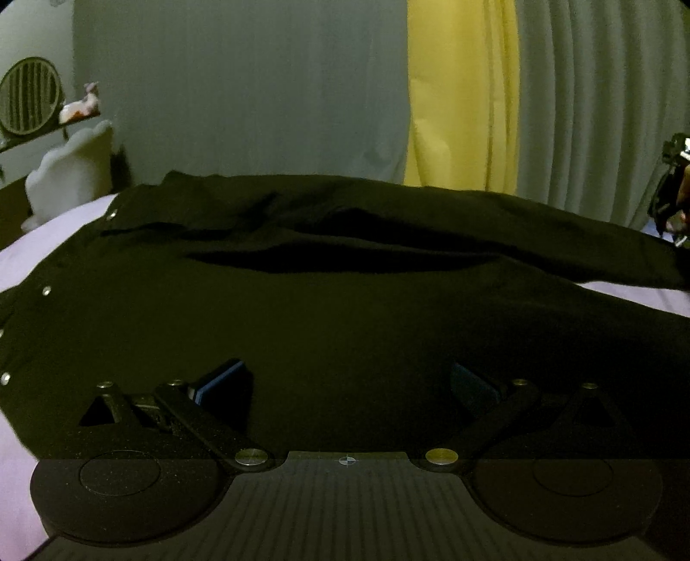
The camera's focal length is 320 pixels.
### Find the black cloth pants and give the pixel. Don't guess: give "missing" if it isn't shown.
(345, 302)

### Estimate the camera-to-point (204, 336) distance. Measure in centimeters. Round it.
15 cm

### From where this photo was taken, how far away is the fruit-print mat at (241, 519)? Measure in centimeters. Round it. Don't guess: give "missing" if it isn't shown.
missing

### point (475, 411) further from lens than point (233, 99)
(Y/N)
N

